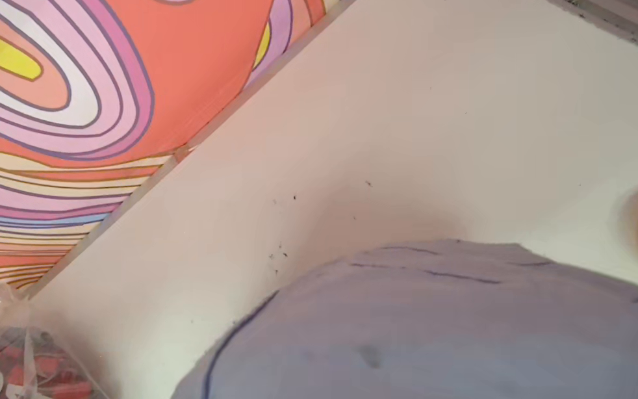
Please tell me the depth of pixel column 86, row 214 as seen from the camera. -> Approx. 55 centimetres
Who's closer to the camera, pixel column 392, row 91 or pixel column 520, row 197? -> Pixel column 520, row 197
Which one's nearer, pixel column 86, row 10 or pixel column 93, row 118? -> Pixel column 86, row 10
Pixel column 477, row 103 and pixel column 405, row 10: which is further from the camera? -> Pixel column 405, row 10
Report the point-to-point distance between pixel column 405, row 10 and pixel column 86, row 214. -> Approx. 46 centimetres
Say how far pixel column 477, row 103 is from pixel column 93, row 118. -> Approx. 40 centimetres
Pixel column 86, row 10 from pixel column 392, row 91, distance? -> Approx. 31 centimetres
